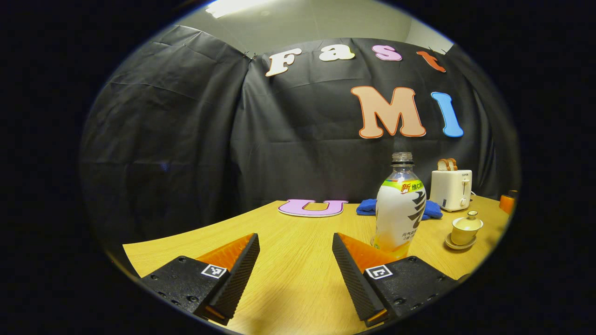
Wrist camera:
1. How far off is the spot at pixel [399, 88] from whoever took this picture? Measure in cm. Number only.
55.0
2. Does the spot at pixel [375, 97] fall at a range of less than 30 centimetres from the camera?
nope
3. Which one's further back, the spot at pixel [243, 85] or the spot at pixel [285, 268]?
spot at pixel [243, 85]
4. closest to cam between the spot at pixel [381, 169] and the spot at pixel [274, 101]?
spot at pixel [381, 169]
